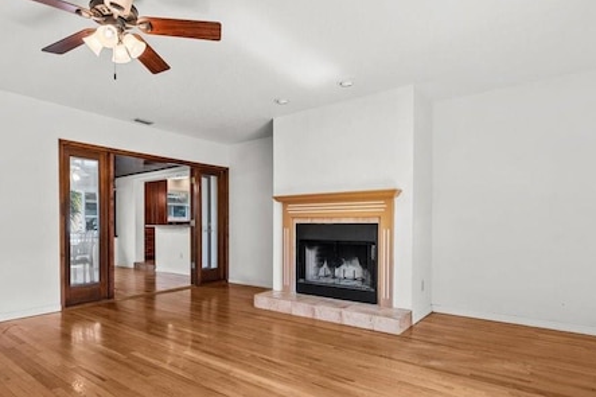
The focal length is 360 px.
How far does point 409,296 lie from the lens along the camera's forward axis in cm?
396

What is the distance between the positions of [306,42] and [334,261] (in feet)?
8.66

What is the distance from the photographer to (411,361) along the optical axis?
286 centimetres

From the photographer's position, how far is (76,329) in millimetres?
3393

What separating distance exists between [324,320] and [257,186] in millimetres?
3065

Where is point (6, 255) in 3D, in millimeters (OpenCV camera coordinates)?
(-3324, 639, 3695)

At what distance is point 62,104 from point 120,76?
1.36 metres

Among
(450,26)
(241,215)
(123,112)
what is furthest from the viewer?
(241,215)

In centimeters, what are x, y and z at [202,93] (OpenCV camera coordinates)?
(-110, -117, 410)

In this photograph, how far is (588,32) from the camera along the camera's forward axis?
10.6 ft

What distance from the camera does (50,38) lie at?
2824mm

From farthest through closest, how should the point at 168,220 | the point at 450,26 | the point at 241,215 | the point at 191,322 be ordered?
the point at 168,220 > the point at 241,215 > the point at 191,322 > the point at 450,26

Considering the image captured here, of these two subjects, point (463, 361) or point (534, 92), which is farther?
point (534, 92)

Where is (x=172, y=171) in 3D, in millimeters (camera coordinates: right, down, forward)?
(-2802, -574, 7782)

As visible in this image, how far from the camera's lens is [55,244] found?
4.15m

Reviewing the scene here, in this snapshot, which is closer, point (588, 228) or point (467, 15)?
point (467, 15)

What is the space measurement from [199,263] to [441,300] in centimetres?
388

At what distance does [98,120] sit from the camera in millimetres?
4725

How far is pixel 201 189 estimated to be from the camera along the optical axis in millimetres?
6344

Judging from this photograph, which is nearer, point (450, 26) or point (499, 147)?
point (450, 26)

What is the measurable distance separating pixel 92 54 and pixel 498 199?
439 centimetres

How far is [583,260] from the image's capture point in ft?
12.7

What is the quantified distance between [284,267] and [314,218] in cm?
80
